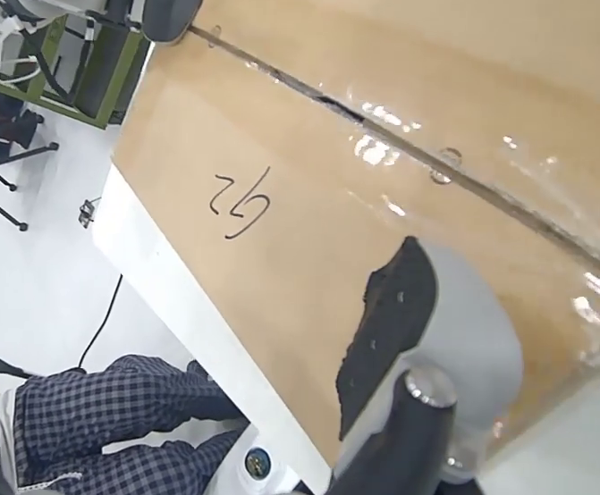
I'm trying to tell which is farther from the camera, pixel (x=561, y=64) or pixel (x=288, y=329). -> pixel (x=288, y=329)
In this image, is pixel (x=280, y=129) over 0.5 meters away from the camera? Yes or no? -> no
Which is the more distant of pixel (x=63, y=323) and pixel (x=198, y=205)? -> pixel (x=63, y=323)
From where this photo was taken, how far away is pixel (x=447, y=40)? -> 0.174 meters
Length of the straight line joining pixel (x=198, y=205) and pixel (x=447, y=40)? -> 0.151 meters
